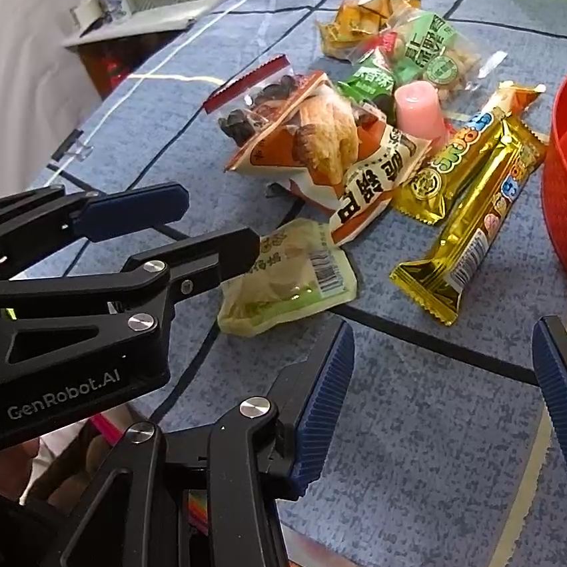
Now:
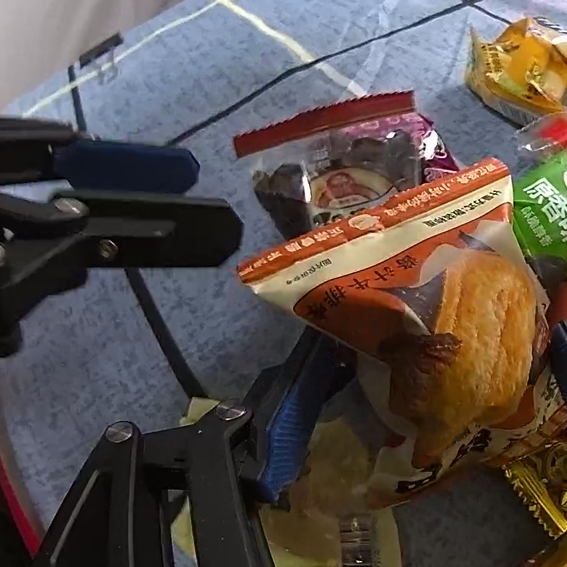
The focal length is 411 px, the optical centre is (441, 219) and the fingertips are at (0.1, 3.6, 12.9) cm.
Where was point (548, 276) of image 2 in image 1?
[378, 103]
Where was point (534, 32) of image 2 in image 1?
[347, 4]
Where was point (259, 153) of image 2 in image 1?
[217, 110]
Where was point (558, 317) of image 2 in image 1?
[391, 120]
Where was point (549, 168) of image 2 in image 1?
[365, 62]
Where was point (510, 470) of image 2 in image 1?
[401, 204]
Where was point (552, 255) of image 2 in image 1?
[378, 94]
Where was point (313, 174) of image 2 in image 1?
[247, 111]
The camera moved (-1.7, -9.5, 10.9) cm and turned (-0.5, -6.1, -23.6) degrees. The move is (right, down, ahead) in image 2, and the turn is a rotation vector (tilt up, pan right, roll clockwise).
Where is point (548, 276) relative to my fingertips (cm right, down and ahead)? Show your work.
In image 1: (378, 103)
Lens distortion: small
Without the rotation = (378, 103) rotated by (0.5, 6.1, 23.6) degrees = (473, 93)
Shift in y = 93 - 276 = -183 px
Pixels from centre = 93 - 219 = -126 px
Depth = (focal length × move down - pixels from centre × move ahead) / shift = (411 × (-9.5) - (-126) × 10.9) / (-183) = (-3904.5 - (-1373.4)) / (-183) = -2531.1 / (-183) = 13.8 cm
Right of the camera = (x - centre x) × depth / focal length = (548 - 441) × 13.8 / 411 = 3.6 cm
Down from the camera = (y - centre y) × depth / focal length = (276 - 219) × 13.8 / 411 = 1.9 cm
Offset = (right, down, depth) - fingertips = (3.6, 1.9, 13.8) - (0.1, 3.6, 12.9) = (3.5, -1.7, 0.9) cm
Between the fingers? maybe
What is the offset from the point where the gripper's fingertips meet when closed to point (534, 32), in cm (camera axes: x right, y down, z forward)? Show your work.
In image 1: (347, 4)
Lens distortion: too large to triangulate
Depth by eye ≈ 19.8 cm
Right of the camera ≈ 4.9 cm
Down from the camera ≈ -9.9 cm
Offset = (right, down, depth) - fingertips = (4.9, -9.9, 19.8) - (0.1, 3.6, 12.9) = (4.8, -13.5, 6.9) cm
Between the fingers? no
